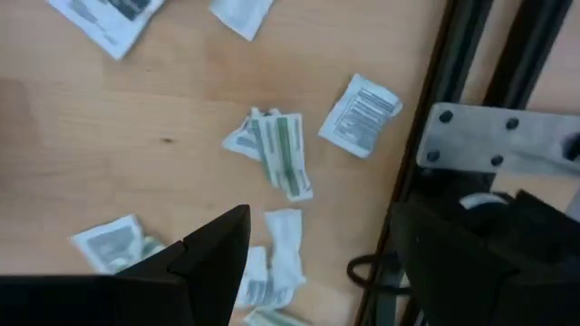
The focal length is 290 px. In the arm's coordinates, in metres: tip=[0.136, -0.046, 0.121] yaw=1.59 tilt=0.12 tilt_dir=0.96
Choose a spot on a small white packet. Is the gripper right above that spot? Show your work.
Small white packet: at (285, 218)
Where the gripper would land: (288, 119)
Error right in the picture ≈ -0.004 m
Error up in the picture ≈ -0.093 m
Picture right, in the arm's axes = (cos(yaw), sin(yaw)) = (cos(1.59), sin(1.59)) = (-0.019, 1.000)
Picture up, in the arm's axes = (-sin(yaw), cos(yaw)) = (-1.000, -0.019)
Move = error right × picture right + error up × picture up = -0.004 × (-0.019, 1.000) + (-0.093) × (-1.000, -0.019) = (0.093, -0.002) m
Target = tip + move = (0.136, -0.046) + (0.093, -0.002) = (0.229, -0.048) m
Length of the move = √(0.093² + (-0.002)²) = 0.093 m
Lined up (within 0.02 m)? 0.093 ≥ 0.02, so no
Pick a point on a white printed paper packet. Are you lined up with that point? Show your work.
White printed paper packet: at (367, 107)
Where the gripper would land: (288, 119)
Error right in the picture ≈ 0.060 m
Error up in the picture ≈ 0.009 m
Picture right, in the arm's axes = (cos(yaw), sin(yaw)) = (cos(1.59), sin(1.59)) = (-0.019, 1.000)
Picture up, in the arm's axes = (-sin(yaw), cos(yaw)) = (-1.000, -0.019)
Move = error right × picture right + error up × picture up = 0.060 × (-0.019, 1.000) + 0.009 × (-1.000, -0.019) = (-0.010, 0.060) m
Target = tip + move = (0.136, -0.046) + (-0.010, 0.060) = (0.126, 0.014) m
Length of the move = √((-0.010)² + 0.060²) = 0.061 m
Lined up (within 0.02 m)? 0.061 ≥ 0.02, so no
